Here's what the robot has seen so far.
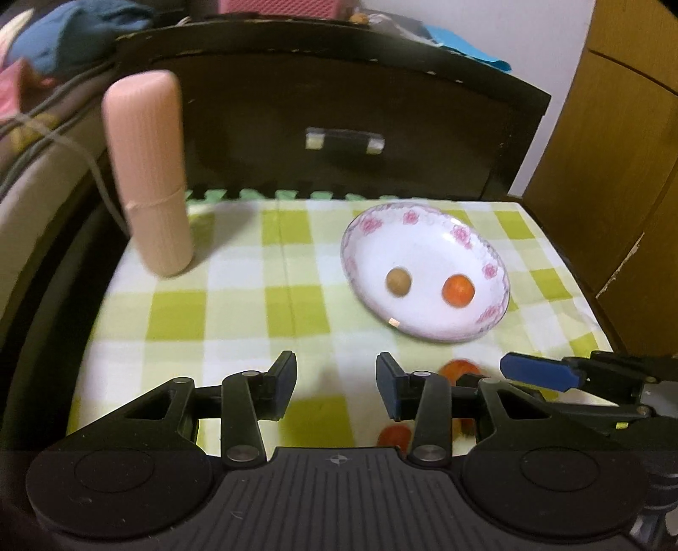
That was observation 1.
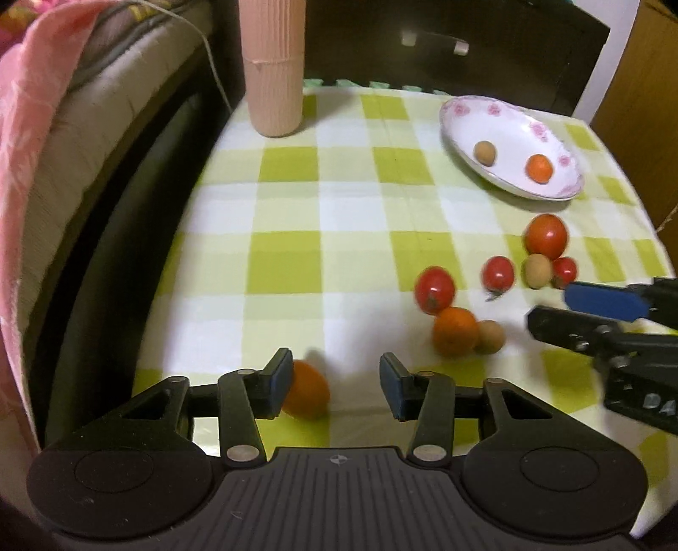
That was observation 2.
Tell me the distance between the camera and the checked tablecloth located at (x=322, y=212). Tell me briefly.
The checked tablecloth located at (x=322, y=212) sits about 0.263 m away.
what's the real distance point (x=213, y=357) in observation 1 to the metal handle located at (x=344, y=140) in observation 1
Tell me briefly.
About 0.271 m.
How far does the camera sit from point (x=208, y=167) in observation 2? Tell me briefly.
It's about 0.285 m away.
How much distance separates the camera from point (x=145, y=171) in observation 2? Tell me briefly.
Depth: 0.217 m.
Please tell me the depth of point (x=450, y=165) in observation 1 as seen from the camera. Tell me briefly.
Roughly 0.400 m.
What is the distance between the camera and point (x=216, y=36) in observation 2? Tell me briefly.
0.306 m.
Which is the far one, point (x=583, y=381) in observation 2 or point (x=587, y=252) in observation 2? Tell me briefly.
That's point (x=587, y=252) in observation 2.
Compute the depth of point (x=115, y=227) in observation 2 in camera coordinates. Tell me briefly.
0.185 m from the camera.
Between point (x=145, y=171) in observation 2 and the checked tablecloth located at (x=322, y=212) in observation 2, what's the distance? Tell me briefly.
Somewhere around 0.159 m.
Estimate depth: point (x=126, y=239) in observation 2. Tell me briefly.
It's roughly 0.196 m from the lens.
